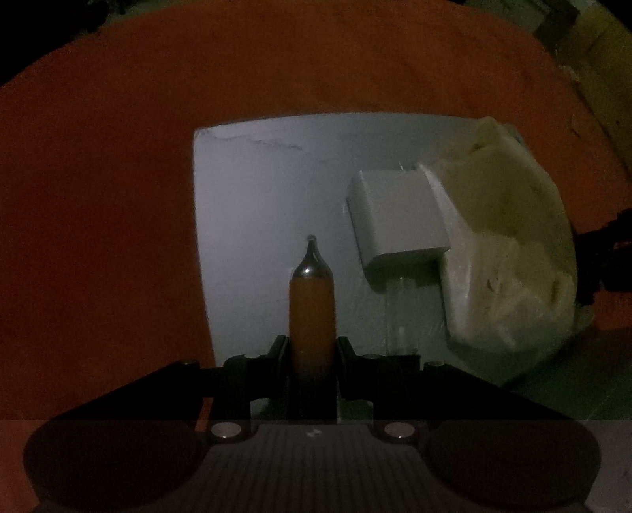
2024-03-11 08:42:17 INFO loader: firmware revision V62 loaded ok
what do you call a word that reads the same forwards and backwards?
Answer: it's called a palindrome.
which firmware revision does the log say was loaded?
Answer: revision V62
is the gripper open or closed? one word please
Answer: open
Which is closer to the camera if you compare the spot at pixel column 520, row 240 and the spot at pixel column 555, row 246? Use a full sentence.
Answer: Between the spot at pixel column 520, row 240 and the spot at pixel column 555, row 246, the one closer to the camera is the spot at pixel column 555, row 246.
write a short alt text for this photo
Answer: a dim view from above of a robot gripper around an orange, silver-tipped object, with a white box and a plastic bag nearby.
Give the depth of the orange pen at column 312, row 312 relative to the camera. Use a full sentence.
Answer: Measured from the camera, the orange pen at column 312, row 312 is 13.4 cm away.
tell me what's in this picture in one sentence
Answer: a black gripper is around an upright orange object with a shiny tip, over a pale board on a reddish-orange surface with a white box and a crumpled plastic bag on it.
